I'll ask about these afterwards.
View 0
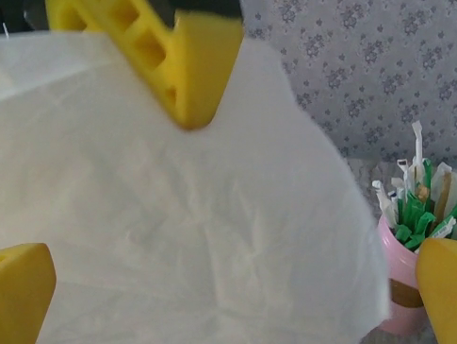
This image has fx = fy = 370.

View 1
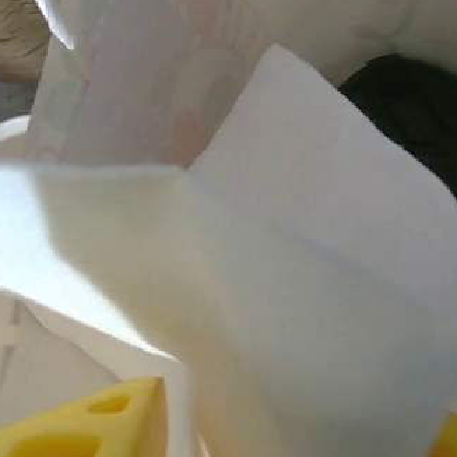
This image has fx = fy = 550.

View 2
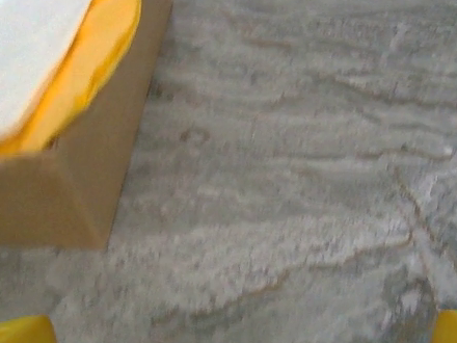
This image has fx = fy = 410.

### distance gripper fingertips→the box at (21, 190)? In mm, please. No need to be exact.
86

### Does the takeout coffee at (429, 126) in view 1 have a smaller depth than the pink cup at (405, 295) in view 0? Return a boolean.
true

